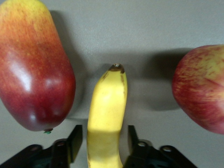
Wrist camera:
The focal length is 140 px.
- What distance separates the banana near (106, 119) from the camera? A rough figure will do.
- 13cm.
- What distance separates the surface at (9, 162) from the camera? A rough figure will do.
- 9cm.
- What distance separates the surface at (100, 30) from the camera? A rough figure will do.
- 14cm.
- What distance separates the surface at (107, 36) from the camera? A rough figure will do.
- 14cm.
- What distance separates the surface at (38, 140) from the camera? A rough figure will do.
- 18cm.
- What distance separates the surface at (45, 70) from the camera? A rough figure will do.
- 11cm.
